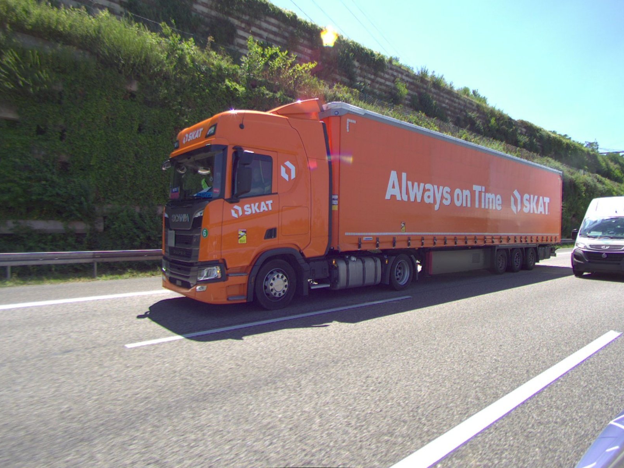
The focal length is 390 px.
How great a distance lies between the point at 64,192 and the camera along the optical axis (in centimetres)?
1286

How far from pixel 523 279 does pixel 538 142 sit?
53.9 meters

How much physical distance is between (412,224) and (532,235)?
7.62 m

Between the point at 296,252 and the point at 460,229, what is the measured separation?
5596 mm

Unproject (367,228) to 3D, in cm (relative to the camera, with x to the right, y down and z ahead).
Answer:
(122, -12, 858)

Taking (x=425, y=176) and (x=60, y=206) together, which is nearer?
(x=425, y=176)

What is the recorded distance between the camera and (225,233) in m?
6.95

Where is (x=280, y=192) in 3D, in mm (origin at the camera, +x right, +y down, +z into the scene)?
(-583, -760, 7304)

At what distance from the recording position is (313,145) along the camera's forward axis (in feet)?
25.1

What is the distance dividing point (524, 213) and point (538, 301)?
7223 mm

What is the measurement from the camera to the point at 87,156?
45.8 ft

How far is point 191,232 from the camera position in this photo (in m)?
8.17

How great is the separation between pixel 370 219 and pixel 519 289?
4.19m

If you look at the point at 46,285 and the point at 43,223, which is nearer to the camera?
the point at 46,285

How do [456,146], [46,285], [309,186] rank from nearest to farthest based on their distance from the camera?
[309,186] → [46,285] → [456,146]

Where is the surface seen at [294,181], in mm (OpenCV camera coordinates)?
(-329, -966, 7390)

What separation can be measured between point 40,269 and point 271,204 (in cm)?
923

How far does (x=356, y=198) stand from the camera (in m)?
8.38

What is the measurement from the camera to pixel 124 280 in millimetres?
10397

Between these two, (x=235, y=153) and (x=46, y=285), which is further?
(x=46, y=285)

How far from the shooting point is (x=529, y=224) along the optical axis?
567 inches

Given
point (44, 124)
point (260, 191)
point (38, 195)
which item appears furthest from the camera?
point (44, 124)

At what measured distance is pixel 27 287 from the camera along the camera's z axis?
9007 mm
